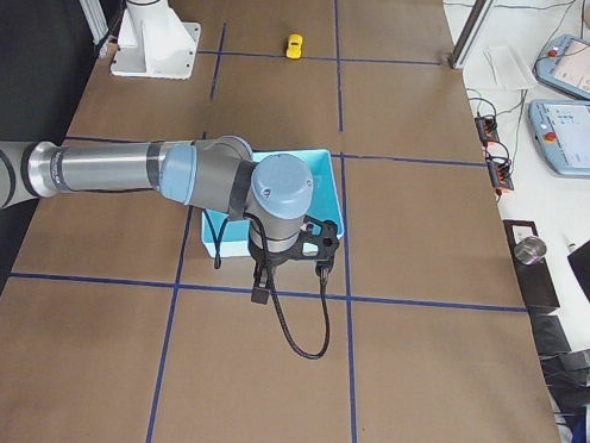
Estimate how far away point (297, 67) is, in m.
1.439
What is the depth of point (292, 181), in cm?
52.3
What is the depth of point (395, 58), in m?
1.466
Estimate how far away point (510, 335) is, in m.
0.960
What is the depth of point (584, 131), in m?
1.399
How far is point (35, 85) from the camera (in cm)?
127.1
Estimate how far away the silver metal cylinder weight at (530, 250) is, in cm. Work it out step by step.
Edges: (514, 250), (546, 250)
Actual size ≈ 8.1 cm
Size in pixels = 546 - 514 = 32 px
Focal length ≈ 440 px
Depth = focal length * actual size / size in pixels = 440 * 8.1 / 32 = 111.4 cm
